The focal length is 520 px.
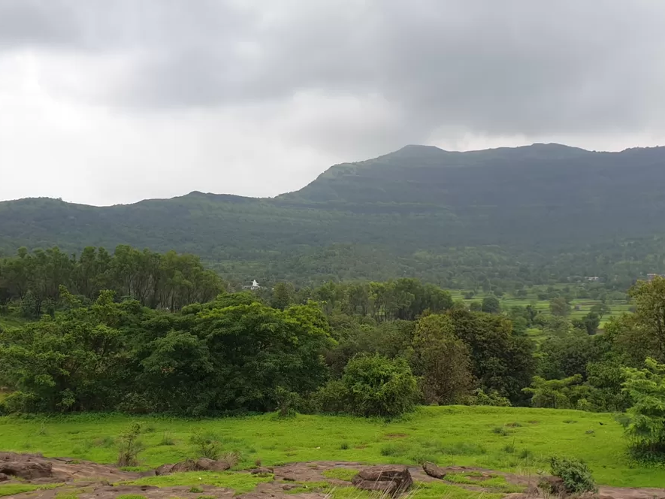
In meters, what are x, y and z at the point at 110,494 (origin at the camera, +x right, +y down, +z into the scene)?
(-4.37, 4.81, 10.21)

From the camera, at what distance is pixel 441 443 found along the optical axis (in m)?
17.2

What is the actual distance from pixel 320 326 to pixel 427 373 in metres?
6.55

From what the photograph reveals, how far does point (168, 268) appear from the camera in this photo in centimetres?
5771

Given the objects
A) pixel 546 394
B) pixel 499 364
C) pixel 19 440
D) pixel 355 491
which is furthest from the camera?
pixel 499 364

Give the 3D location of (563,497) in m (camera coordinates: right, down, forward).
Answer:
(4.63, 5.00, 10.62)

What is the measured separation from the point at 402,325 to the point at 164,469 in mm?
31150

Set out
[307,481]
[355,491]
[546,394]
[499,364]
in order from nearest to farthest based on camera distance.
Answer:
[355,491], [307,481], [546,394], [499,364]

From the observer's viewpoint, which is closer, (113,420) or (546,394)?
(113,420)

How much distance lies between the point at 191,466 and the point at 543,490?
828 cm

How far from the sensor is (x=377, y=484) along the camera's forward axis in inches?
413

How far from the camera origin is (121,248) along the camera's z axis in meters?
58.0

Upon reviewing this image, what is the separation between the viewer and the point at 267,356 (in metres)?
24.1

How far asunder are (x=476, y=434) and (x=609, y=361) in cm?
1638

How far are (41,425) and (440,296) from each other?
60842mm

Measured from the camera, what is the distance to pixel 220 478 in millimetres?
11920

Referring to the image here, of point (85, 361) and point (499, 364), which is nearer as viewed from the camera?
point (85, 361)

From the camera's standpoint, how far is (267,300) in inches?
2671

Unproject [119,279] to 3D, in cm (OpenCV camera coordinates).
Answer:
(-2318, 327, 5667)

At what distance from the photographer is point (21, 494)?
33.3 ft

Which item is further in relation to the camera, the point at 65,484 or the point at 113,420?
the point at 113,420

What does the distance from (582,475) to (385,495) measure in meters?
5.14

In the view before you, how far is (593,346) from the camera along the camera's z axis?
3952 centimetres
